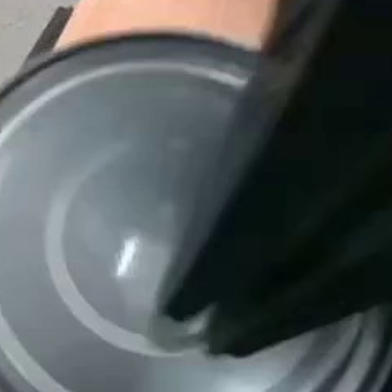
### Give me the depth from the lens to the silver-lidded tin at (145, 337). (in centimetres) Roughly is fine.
About 8 centimetres.

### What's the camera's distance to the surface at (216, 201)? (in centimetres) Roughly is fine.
Approximately 7 centimetres.

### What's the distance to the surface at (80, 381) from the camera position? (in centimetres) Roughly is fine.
Estimated at 8 centimetres.

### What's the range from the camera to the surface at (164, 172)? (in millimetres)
I'd estimate 92 millimetres.

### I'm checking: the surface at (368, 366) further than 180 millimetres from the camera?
no

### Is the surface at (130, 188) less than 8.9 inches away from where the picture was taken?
yes

